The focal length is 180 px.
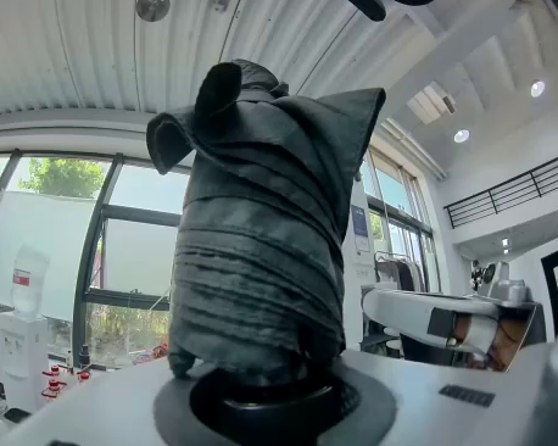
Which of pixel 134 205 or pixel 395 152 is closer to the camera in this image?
pixel 134 205

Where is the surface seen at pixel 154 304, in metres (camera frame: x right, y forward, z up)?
(-1.137, 1.354, -0.712)

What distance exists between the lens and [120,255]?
144.3cm

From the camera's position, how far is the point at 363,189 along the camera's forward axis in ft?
9.412

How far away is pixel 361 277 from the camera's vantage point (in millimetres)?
2208

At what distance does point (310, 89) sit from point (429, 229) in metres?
5.293

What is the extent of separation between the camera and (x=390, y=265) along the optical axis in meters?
2.302

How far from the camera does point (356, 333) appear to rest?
1.362 metres

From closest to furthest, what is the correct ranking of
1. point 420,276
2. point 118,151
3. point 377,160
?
point 118,151 < point 420,276 < point 377,160

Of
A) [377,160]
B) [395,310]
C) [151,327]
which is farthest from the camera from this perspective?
[377,160]

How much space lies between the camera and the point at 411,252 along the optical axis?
3.627 meters

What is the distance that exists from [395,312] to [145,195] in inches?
88.87

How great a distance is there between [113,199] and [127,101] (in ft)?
3.388

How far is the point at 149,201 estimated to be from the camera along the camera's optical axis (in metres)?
1.727

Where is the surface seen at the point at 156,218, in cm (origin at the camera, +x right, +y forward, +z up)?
(-121.9, 163.1, 7.1)

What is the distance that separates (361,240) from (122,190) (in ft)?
9.794

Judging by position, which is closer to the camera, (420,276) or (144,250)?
(144,250)

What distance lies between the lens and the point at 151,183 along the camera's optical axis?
180.5 centimetres

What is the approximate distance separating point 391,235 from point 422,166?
3781mm

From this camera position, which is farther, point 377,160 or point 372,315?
point 377,160

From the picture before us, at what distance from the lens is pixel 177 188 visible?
1.918 m

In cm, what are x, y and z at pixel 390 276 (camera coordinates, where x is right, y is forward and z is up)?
(155.0, 226.8, -69.3)

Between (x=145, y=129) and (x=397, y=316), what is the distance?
2.286 metres
